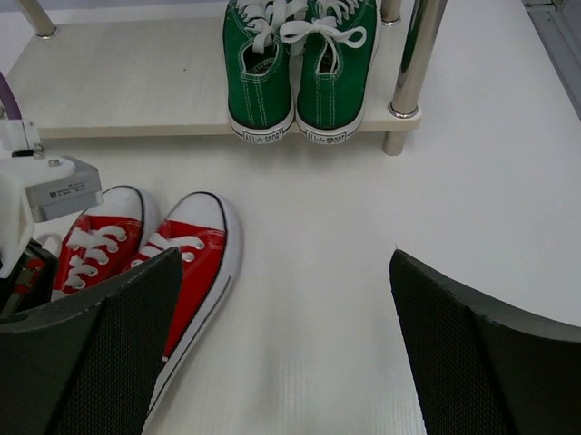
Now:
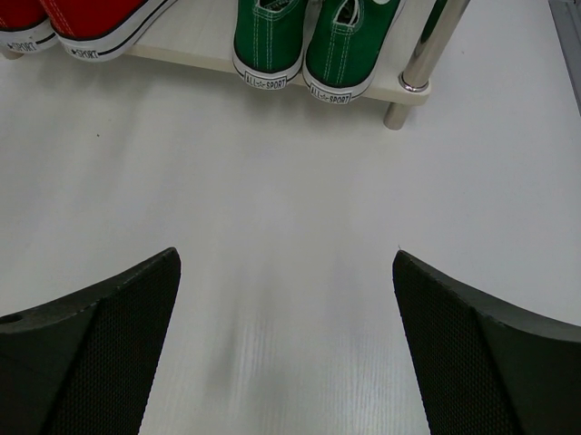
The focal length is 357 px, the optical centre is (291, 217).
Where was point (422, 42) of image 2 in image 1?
[403, 71]
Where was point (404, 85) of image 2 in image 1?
[395, 114]
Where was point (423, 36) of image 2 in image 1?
[403, 66]
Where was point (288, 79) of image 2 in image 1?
[284, 130]
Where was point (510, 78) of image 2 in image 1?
[499, 85]
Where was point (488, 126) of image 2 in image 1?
[488, 134]
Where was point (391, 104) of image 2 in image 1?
[387, 133]
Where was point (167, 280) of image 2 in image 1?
on the gripper
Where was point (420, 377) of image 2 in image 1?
on the gripper
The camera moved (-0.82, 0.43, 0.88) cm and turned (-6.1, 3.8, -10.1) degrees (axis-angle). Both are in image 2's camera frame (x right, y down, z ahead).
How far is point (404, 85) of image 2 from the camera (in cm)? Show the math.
In image 1: (395, 114)
Lens distortion: small
Corrected for the turn = (395, 114) rotated by (6.1, -3.8, 10.1) degrees = (393, 92)
Shift in x = 393 - 404 = -11 px
Pixels from centre = 393 - 291 = 102 px
Depth = (focal length · move right - pixels from centre · move ahead) / shift = (357 · (-0.82) - 102 · 0.88) / (-11) = (-292.74 - 89.76) / (-11) = -382.5 / (-11) = 34.8 cm
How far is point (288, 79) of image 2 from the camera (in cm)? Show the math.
In image 1: (284, 130)
Lens distortion: small
Corrected for the turn = (284, 130) rotated by (6.1, -3.8, 10.1) degrees = (279, 86)
Shift in x = 279 - 288 = -9 px, too small to triangulate
Estimated depth ≈ 32.0 cm
